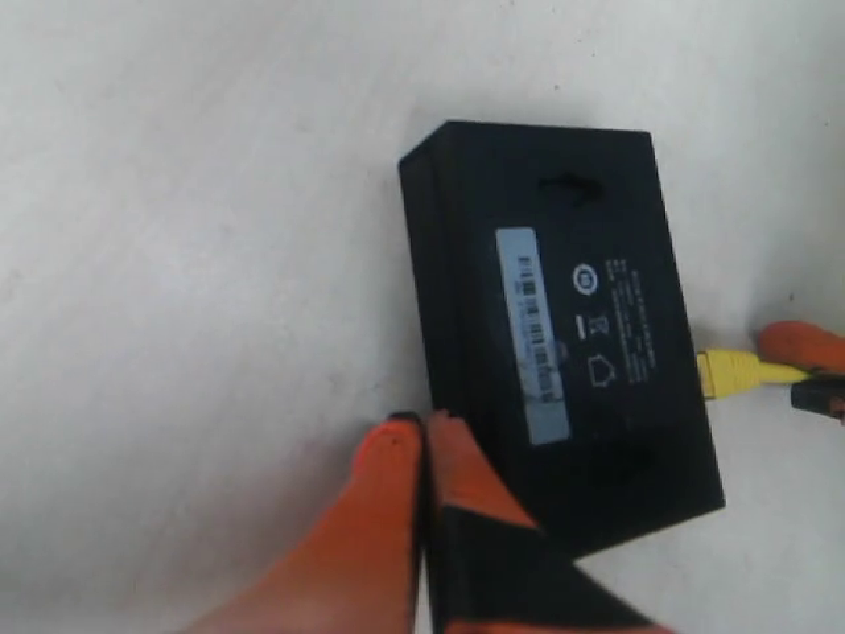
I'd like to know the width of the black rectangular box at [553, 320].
Best guess: 5.5 cm.
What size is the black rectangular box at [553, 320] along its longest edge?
8.0 cm end to end.
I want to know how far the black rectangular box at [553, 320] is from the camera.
It's 12.1 cm away.
